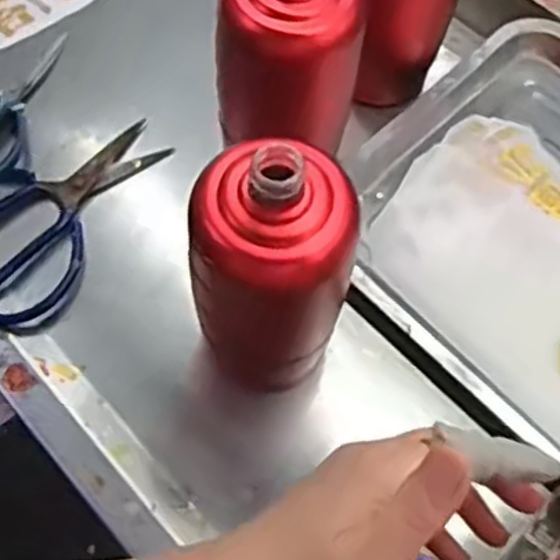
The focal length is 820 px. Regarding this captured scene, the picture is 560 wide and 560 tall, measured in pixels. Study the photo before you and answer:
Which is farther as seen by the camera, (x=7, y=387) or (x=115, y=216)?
(x=115, y=216)

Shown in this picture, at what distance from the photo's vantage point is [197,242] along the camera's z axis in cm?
39.4

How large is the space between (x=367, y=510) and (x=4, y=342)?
0.289 m

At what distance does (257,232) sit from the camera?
14.79 inches

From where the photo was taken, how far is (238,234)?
379 mm

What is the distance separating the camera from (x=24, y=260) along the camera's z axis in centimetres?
54.4

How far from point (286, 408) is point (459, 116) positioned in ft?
0.792

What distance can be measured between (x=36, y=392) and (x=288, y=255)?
21.4 centimetres

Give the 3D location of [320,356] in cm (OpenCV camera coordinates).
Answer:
(2.4, 4.7, 51.8)

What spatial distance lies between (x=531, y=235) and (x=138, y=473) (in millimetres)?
295

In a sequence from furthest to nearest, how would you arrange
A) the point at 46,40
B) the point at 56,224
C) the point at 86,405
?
the point at 46,40, the point at 56,224, the point at 86,405

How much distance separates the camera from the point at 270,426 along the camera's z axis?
0.509 metres

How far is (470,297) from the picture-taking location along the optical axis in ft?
1.766

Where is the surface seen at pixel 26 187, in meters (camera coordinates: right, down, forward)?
(-0.176, -0.065, 0.562)

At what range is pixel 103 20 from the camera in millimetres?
644

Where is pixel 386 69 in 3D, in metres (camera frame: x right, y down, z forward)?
(0.074, -0.149, 0.578)

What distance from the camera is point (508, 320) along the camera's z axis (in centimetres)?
53.3

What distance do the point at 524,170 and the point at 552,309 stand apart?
102mm

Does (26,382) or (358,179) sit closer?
(26,382)

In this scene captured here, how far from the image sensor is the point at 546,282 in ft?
1.778

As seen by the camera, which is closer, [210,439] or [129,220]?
[210,439]

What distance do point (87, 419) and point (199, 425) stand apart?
0.222ft

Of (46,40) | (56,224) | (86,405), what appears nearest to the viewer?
(86,405)
